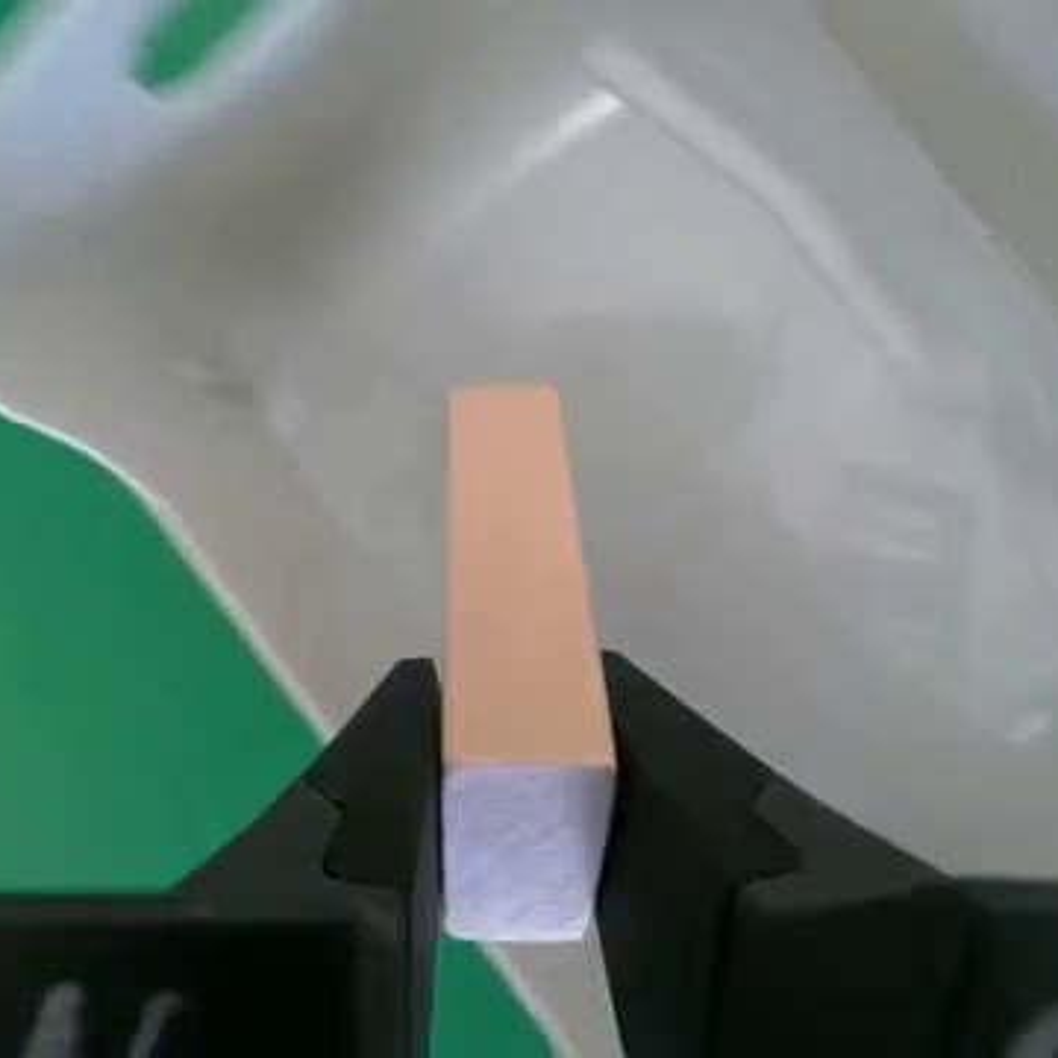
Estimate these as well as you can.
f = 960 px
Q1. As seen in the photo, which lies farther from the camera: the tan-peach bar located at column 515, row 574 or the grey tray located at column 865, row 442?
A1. The grey tray.

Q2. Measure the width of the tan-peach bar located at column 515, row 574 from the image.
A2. Approx. 1.5 centimeters.

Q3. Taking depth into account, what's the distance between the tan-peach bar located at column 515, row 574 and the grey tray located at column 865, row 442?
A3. Approx. 9.7 centimeters.

